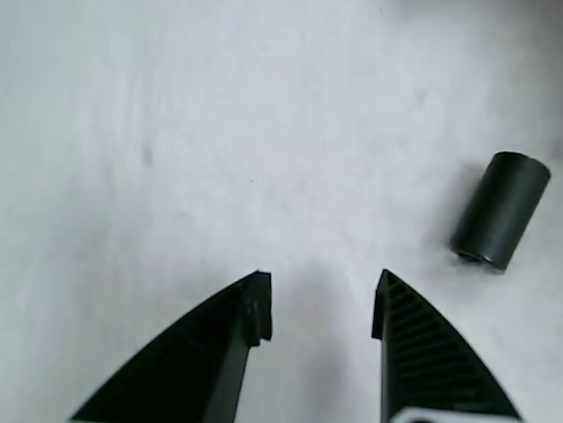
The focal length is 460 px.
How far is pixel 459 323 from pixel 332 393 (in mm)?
45

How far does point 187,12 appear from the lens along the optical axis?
208 mm

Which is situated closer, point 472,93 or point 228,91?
point 472,93

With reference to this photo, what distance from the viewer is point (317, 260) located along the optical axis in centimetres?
15.8

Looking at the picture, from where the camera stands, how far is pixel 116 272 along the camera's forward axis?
0.177m

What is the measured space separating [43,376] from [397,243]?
0.137m

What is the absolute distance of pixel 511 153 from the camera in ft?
0.452

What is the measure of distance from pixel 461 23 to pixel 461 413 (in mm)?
145

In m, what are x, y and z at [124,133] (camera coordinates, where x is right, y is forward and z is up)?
(-0.066, 0.197, 0.033)

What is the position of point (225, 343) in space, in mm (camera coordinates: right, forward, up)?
(-12, 101, -29)

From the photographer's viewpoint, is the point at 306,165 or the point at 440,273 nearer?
the point at 440,273

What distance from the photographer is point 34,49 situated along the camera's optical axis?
0.743 ft

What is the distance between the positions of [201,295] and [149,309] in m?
0.020

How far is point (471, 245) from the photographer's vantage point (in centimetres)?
13.3

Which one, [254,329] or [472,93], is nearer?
[254,329]

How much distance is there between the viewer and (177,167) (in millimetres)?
185

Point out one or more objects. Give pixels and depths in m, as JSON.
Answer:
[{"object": "loose sleeve", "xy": [501, 209], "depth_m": 0.133}]

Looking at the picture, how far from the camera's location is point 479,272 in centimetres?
14.3
